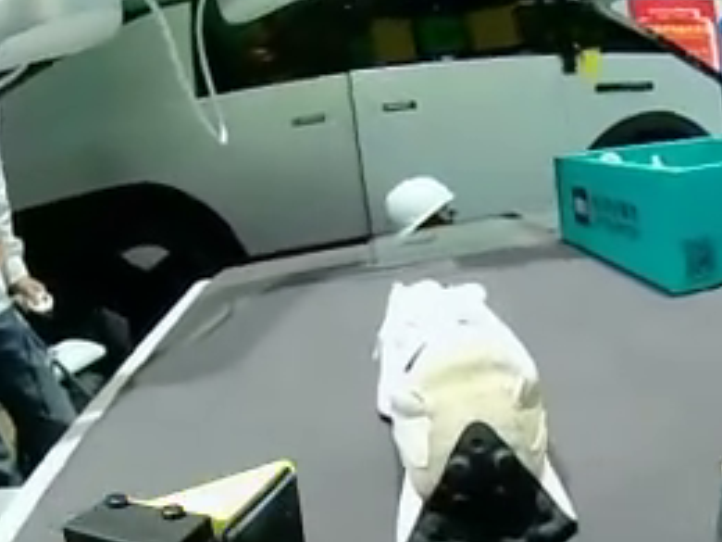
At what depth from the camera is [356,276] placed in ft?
3.031

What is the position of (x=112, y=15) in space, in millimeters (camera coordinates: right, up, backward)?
(-269, 251, -527)

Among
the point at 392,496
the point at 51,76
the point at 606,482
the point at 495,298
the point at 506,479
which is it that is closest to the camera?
the point at 506,479

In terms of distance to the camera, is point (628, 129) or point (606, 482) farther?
point (628, 129)

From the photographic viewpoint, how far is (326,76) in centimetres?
268.0

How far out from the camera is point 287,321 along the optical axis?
76.7 centimetres

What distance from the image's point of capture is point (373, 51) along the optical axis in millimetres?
2699

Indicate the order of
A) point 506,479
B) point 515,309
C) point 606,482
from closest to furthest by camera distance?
point 506,479, point 606,482, point 515,309

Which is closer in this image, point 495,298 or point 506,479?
point 506,479

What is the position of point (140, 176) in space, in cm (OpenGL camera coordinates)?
(-109.5, 44.1, -271.5)

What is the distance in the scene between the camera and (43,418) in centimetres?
156.2

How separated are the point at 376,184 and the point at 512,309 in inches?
85.77

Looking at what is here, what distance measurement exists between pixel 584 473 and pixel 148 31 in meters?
2.899

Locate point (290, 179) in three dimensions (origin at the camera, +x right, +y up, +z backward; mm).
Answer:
(-342, 425, -2750)

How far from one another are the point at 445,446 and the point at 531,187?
2.715 meters

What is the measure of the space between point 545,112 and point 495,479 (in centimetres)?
275.7

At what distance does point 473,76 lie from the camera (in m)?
2.683

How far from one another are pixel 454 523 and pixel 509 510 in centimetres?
2.8

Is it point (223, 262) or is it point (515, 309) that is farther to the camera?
point (223, 262)

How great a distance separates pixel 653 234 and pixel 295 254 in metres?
2.327

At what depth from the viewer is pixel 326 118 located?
2.698 m

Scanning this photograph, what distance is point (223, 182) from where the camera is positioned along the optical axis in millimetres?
2742

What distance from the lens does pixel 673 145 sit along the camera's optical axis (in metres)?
0.888
